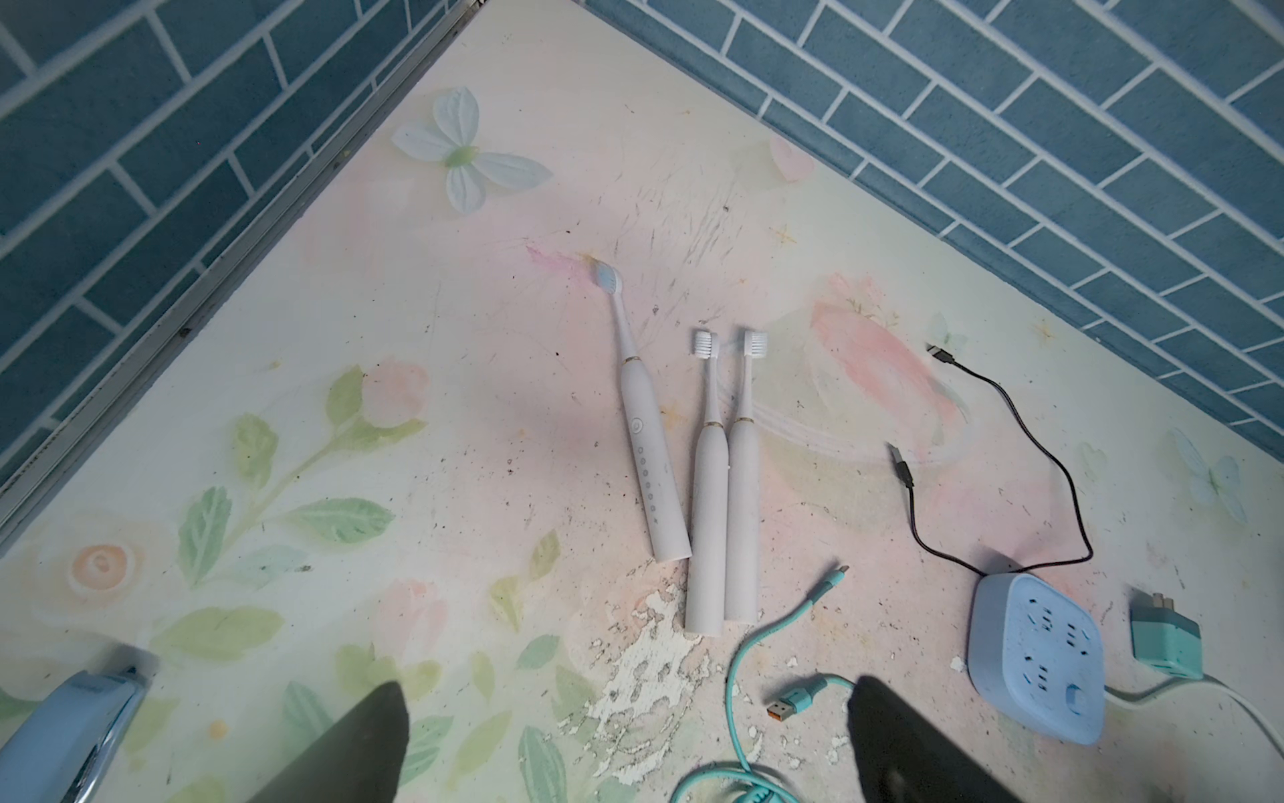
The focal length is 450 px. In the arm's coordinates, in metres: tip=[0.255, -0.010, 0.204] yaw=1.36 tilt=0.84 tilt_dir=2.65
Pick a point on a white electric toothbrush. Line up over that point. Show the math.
White electric toothbrush: pixel (742, 480)
Where the gripper would land: (530, 626)
Gap right in the image: about 0.141 m
Gap up in the image: about 0.088 m
Image right, in the arm's axes = (cos(yaw), sin(yaw)) = (cos(1.36), sin(1.36)) = (0.209, 0.978)
Image up, in the arm's axes = (-sin(yaw), cos(yaw)) = (-0.978, 0.209)
Move = gap right * image right + gap up * image up = 0.141 * (0.209, 0.978) + 0.088 * (-0.978, 0.209) = (-0.057, 0.156) m
New position = tip + move = (0.255, -0.010) + (-0.057, 0.156) = (0.198, 0.146) m
Distance to move = sqrt((-0.057)^2 + 0.156^2) = 0.166 m
Lined up already (within 0.02 m)? 0.166 >= 0.02, so no
